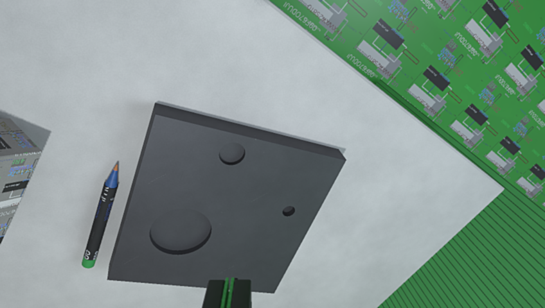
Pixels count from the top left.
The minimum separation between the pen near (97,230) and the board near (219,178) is 1 cm.
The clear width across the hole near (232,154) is 2 cm.
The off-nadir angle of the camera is 35°.
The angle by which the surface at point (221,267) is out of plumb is 90°.
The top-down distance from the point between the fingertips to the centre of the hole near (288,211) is 16 cm.
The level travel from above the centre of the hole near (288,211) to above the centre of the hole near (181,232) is 9 cm.
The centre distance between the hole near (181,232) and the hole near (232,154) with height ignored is 9 cm.
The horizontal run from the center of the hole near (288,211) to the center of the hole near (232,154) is 8 cm.
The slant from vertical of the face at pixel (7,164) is 44°.
